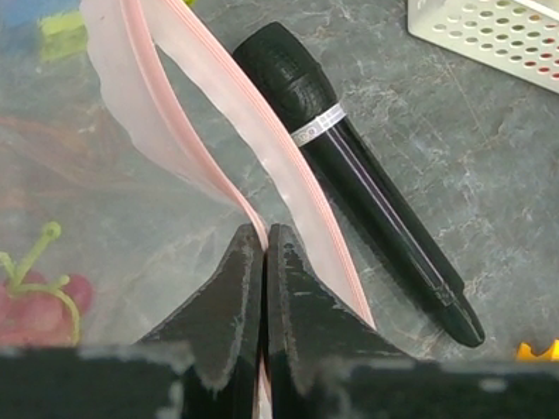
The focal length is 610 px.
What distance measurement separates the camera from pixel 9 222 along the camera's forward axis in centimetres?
28.3

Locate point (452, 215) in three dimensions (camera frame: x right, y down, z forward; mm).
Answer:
(120, 3, 427)

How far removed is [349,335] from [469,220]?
370 mm

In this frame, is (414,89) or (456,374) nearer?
(456,374)

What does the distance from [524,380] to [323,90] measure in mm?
329

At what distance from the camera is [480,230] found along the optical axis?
0.43 m

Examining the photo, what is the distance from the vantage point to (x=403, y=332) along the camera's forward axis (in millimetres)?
385

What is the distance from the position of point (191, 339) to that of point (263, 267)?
0.04 meters

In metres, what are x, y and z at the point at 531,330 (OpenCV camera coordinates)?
(0.175, 0.084, 0.432)

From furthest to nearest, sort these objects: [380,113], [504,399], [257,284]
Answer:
[380,113]
[257,284]
[504,399]

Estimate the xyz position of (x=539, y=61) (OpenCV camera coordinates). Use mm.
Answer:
(202, -115, 465)

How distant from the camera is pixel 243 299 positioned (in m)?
0.10

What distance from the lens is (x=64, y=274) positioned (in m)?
0.28

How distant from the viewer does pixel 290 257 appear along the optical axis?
0.12m

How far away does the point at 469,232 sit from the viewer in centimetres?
42.9

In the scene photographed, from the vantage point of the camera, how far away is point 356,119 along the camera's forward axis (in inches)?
16.19

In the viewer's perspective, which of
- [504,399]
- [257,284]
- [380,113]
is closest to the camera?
[504,399]

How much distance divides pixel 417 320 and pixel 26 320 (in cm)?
23.2

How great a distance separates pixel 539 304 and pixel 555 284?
0.079ft

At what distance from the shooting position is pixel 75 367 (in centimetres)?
3.4

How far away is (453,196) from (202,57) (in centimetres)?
31.4

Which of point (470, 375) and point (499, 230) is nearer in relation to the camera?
point (470, 375)
